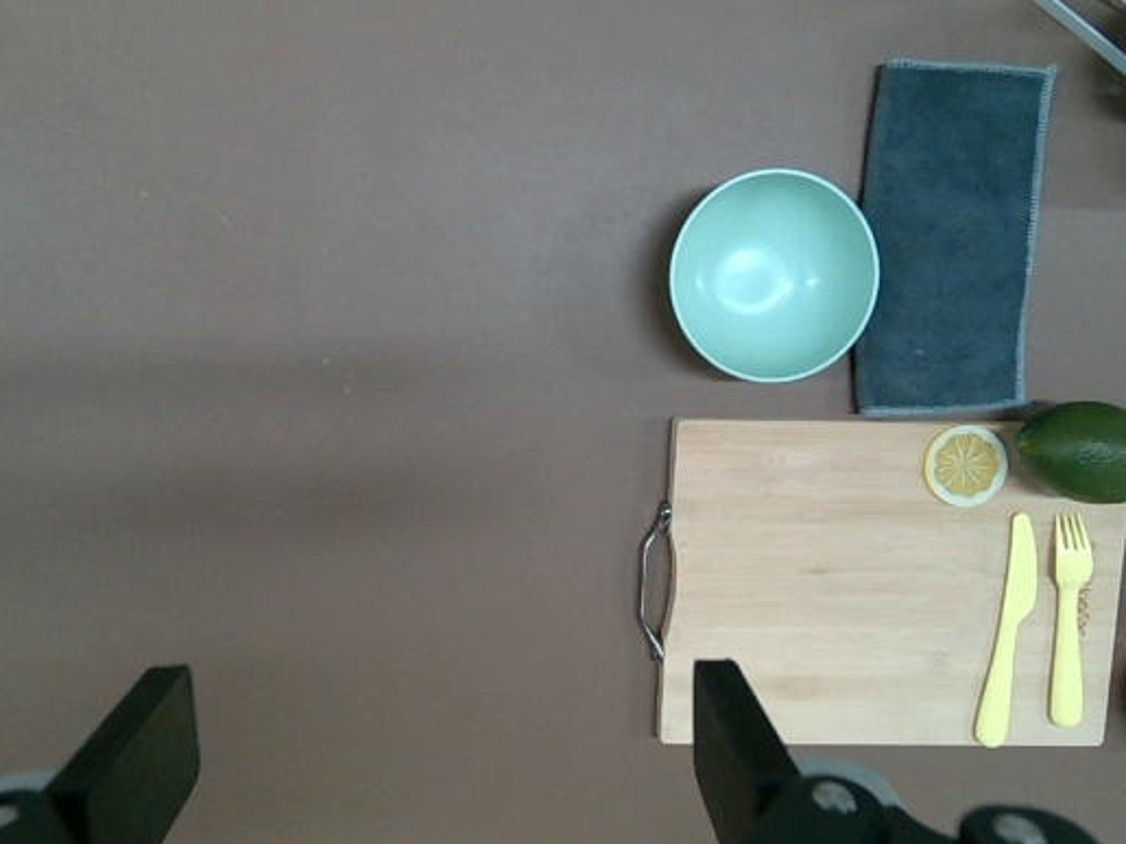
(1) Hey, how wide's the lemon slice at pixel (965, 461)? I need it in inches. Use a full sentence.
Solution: To grasp the lemon slice at pixel (965, 461), the gripper must open about 2.3 in.
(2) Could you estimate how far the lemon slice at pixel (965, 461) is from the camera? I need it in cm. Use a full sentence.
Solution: In camera coordinates, the lemon slice at pixel (965, 461) has a depth of 58.3 cm.
